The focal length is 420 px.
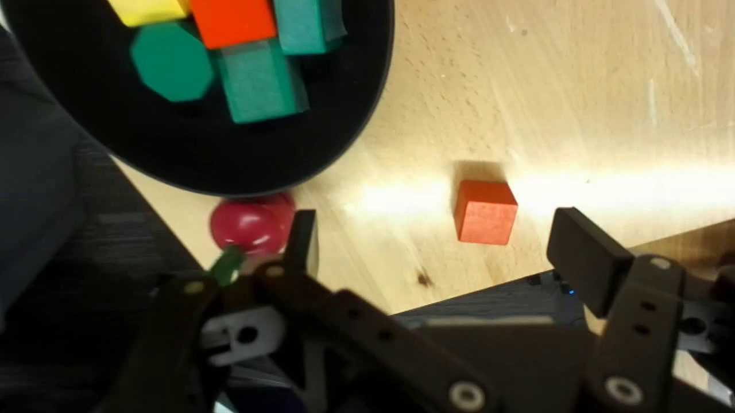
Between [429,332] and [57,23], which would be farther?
[57,23]

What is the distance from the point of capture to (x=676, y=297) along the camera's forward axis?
9.5 cm

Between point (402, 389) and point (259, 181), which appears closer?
point (402, 389)

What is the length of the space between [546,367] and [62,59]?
259 mm

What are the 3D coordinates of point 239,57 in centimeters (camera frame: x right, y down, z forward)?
(-6.6, -7.8, 21.7)

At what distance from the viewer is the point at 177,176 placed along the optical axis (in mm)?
237

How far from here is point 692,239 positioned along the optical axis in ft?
0.984

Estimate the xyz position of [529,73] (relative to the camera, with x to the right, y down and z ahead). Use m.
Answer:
(0.097, -0.082, 0.254)

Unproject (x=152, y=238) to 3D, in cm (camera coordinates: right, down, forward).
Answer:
(-73.2, 10.5, 142.8)

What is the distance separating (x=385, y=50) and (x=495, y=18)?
86 millimetres

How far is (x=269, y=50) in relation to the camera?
21.5 centimetres

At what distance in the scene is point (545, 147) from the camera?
275mm

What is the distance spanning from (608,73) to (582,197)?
8.1cm

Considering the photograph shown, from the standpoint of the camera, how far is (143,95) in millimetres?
256

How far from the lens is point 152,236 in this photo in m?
1.423

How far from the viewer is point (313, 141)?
0.242 meters

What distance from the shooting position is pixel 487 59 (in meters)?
0.251

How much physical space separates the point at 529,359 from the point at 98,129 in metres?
0.243

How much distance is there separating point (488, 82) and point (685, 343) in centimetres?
18.1

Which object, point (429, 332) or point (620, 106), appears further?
point (620, 106)

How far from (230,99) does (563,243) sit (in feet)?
0.584
